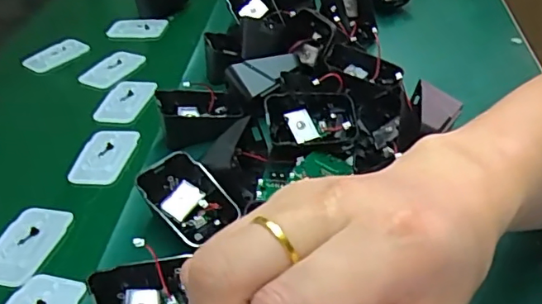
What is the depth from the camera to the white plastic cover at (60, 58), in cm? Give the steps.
Edge pixels: (27, 68), (82, 42)
Real span parallel to the image plane ≈ 7.0 cm
Apparent span = √((82 - 27)² + (68 - 42)²) = 61 px
Focal length ≈ 530 px
Depth = focal length · real span / apparent span = 530 · 7.0 / 61 = 60.8 cm
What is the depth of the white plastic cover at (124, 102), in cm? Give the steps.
Edge pixels: (93, 119), (156, 84)
Real span parallel to the image plane ≈ 7.0 cm
Apparent span = √((156 - 93)² + (119 - 84)²) = 72 px
Depth = focal length · real span / apparent span = 530 · 7.0 / 72 = 51.5 cm
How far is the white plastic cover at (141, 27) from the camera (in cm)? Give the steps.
Edge pixels: (108, 29), (165, 29)
Real span parallel to the image plane ≈ 6.9 cm
Apparent span = 165 - 108 = 57 px
Depth = focal length · real span / apparent span = 530 · 6.9 / 57 = 64.2 cm
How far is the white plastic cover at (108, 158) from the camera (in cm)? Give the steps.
Edge pixels: (68, 180), (139, 133)
Real span parallel to the image plane ≈ 7.3 cm
Apparent span = √((139 - 68)² + (180 - 133)²) = 85 px
Depth = focal length · real span / apparent span = 530 · 7.3 / 85 = 45.5 cm
